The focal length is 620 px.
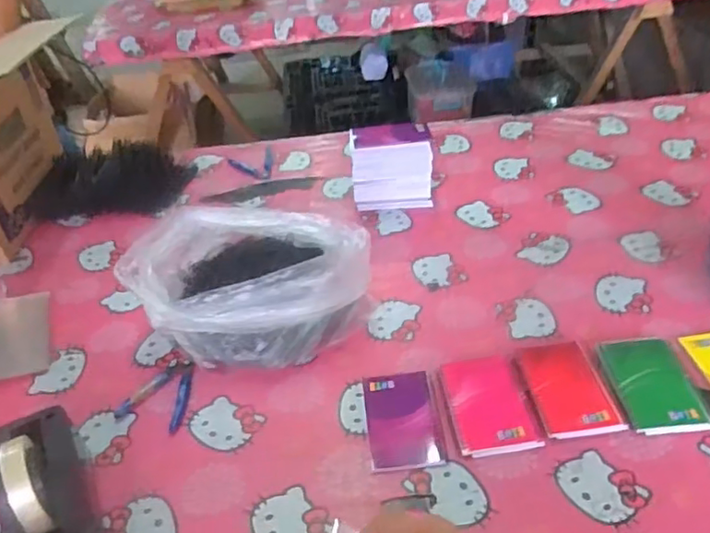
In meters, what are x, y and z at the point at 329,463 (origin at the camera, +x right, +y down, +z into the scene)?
(-0.029, 0.221, 0.694)

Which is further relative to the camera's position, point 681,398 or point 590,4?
point 590,4

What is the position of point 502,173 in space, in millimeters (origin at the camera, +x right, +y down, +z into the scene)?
(277, -174, 1158)

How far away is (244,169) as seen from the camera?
4.139 feet

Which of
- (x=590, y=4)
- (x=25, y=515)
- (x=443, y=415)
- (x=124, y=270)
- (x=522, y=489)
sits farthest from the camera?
(x=590, y=4)

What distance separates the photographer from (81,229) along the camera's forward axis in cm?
113.3

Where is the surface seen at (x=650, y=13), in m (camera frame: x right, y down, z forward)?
(1.137, -0.974, 2.376)

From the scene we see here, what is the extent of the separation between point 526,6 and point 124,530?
2138 millimetres

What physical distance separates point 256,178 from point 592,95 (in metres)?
1.932

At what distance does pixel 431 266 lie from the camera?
958 millimetres

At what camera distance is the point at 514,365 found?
77.6 cm

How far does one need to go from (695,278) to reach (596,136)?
45.5 cm

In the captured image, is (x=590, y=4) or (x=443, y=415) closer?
(x=443, y=415)

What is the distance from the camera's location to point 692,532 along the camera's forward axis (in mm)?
603

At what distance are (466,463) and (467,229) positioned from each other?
453mm

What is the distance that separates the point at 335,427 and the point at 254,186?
60.9 cm

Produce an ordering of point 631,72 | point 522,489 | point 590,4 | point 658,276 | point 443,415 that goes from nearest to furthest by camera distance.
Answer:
point 522,489 → point 443,415 → point 658,276 → point 590,4 → point 631,72

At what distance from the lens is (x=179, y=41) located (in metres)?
2.196

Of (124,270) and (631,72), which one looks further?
(631,72)

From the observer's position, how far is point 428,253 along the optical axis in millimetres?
991

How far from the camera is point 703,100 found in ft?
4.350

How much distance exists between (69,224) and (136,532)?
684mm

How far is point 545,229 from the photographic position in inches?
40.14
